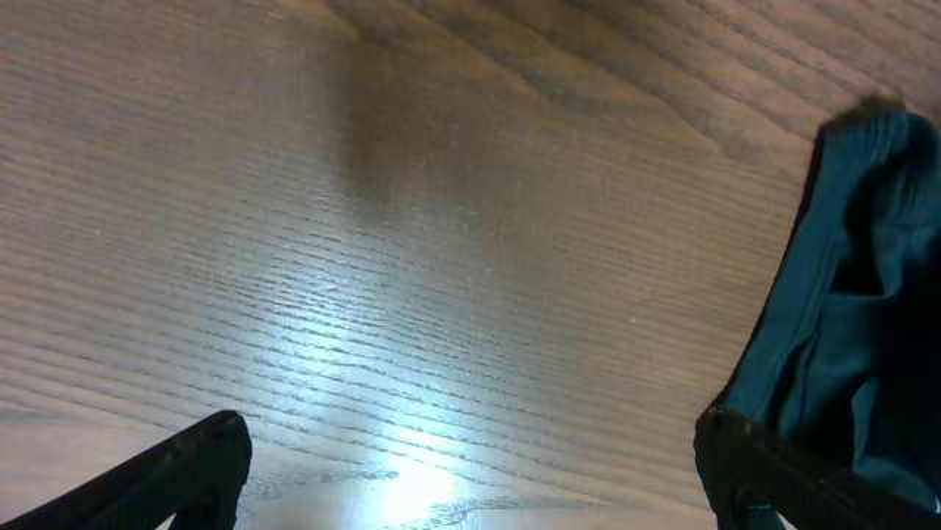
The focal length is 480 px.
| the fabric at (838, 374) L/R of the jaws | right |
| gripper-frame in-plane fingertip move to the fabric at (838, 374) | 190 millimeters to the right, 87 millimeters down |
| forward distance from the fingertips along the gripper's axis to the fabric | 126 millimeters |
